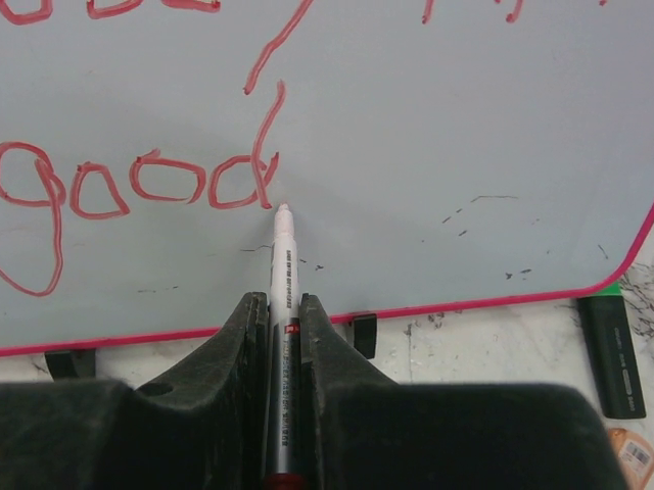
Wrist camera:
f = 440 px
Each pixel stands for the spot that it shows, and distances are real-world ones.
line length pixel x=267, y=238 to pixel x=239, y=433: 135 mm
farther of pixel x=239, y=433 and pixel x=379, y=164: pixel x=379, y=164
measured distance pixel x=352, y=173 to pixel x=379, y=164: 13 mm
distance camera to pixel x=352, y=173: 196 mm
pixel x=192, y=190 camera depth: 186 mm
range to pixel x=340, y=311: 242 mm
